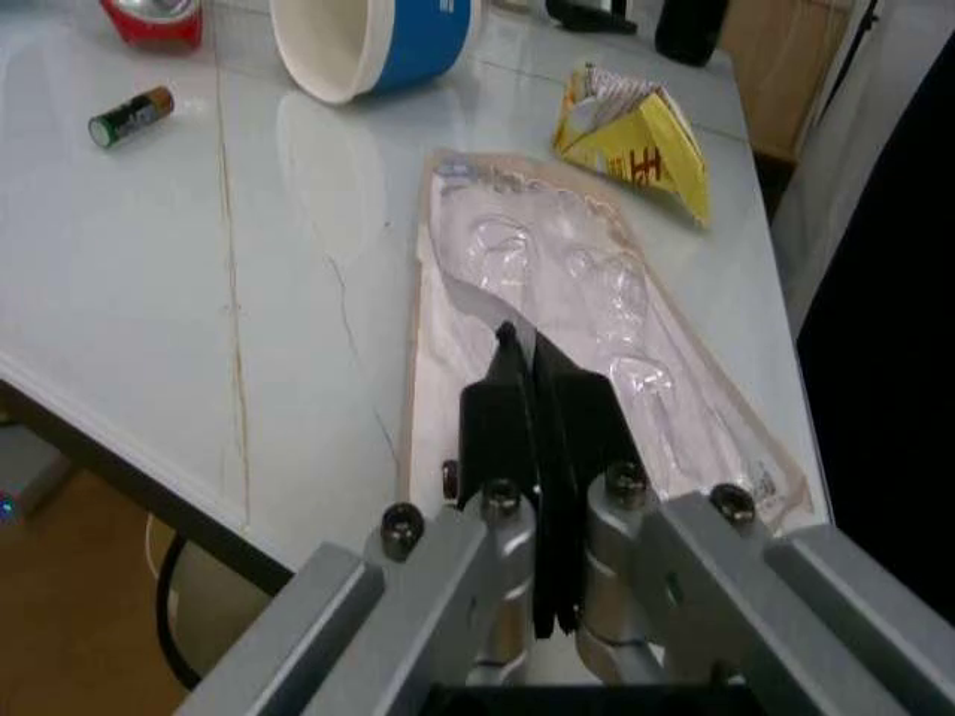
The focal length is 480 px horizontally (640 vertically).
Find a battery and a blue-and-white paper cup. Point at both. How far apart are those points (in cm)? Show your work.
Battery: at (133, 117), depth ≈ 21.6 cm
Blue-and-white paper cup: at (375, 42), depth ≈ 25.9 cm
Gap in the image plane ≈ 11.1 cm
Depth gap = 25.9 - 21.6 = 4.3 cm
Distance = sqrt(gap in the image plane^2 + depth gap^2) = sqrt(11.1^2 + 4.3^2) = 11.9 cm
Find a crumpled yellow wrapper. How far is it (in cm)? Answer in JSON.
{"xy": [634, 139], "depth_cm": 26.6}
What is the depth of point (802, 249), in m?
1.609
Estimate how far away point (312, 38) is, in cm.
28.9
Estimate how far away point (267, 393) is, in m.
0.139
